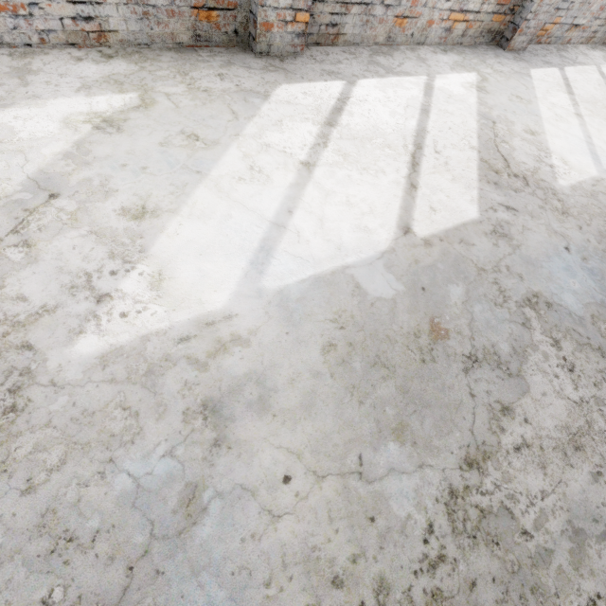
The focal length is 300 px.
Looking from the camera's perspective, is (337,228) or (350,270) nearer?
(350,270)

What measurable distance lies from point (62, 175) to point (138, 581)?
7.51 feet

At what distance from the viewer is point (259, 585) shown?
1201mm

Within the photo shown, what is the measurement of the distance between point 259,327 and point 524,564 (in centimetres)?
171

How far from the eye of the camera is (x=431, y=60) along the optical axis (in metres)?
4.22

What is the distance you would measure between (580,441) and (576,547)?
57cm

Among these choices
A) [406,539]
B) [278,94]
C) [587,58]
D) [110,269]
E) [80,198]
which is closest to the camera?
[406,539]

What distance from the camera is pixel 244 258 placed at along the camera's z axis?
6.43ft

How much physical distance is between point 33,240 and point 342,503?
217 centimetres

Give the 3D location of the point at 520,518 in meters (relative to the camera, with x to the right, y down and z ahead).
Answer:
(1.09, 1.08, 1.51)

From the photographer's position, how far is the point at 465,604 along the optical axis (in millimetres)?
1301

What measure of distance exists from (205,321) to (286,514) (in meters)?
1.02

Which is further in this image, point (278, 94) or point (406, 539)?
point (278, 94)

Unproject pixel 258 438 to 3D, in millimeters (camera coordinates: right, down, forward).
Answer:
(-216, 653, 1457)

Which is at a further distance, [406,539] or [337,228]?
[337,228]

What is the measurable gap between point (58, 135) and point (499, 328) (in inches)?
133

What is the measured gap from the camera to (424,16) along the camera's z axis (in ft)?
13.4

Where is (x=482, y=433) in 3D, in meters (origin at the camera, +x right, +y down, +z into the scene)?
(1.00, 0.73, 1.69)

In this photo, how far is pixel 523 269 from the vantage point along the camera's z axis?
2441 millimetres

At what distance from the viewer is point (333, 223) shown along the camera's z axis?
2.27 m

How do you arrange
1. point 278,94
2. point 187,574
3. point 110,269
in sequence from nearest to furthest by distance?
point 187,574, point 110,269, point 278,94

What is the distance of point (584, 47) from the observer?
6141 millimetres

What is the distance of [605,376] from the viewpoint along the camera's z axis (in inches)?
81.4
